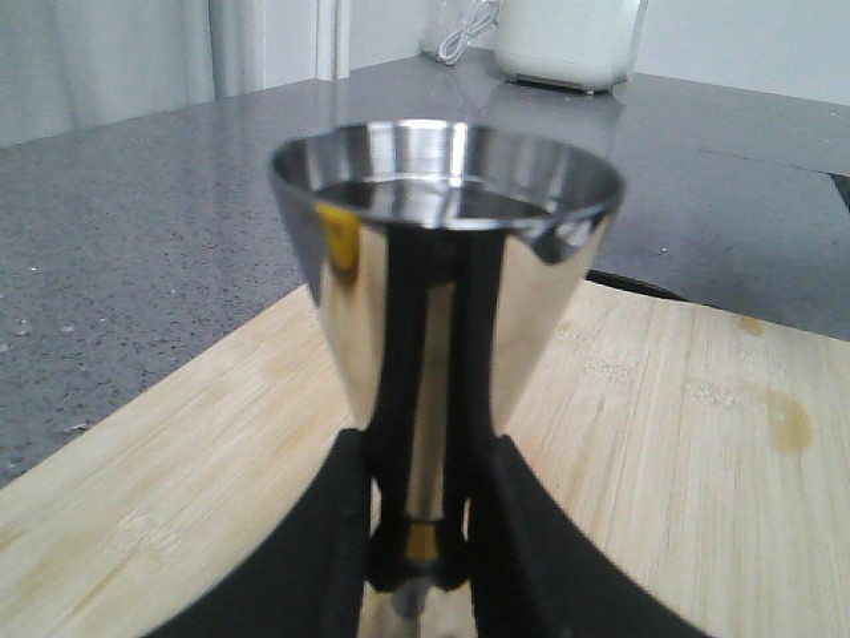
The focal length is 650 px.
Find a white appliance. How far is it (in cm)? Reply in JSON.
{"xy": [565, 43], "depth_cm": 93.0}
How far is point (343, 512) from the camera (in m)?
0.083
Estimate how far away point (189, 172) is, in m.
0.499
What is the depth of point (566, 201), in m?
0.100
